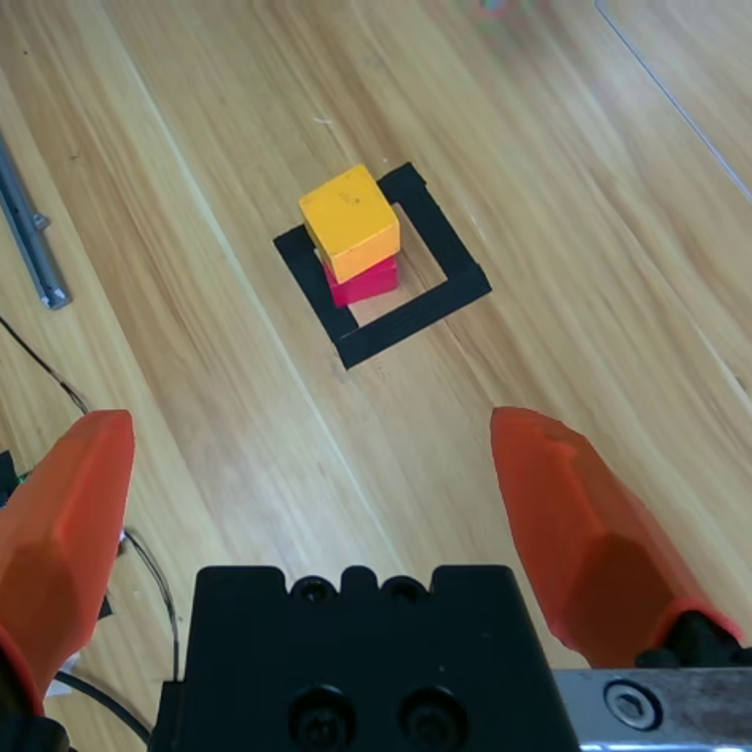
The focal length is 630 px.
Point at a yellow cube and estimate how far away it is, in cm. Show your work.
Pixel: (349, 219)
Opposite edges: (329, 183), (374, 265)
Span in the image = sqrt((374 - 329)^2 + (265 - 183)^2) = 94 px
Physical span: about 5.0 cm
Depth = focal length * physical span / span in the image = 630 * 5.0 / 94 = 33.5 cm
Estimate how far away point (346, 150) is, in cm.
41.7
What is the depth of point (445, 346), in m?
0.384
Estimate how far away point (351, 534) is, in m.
0.376
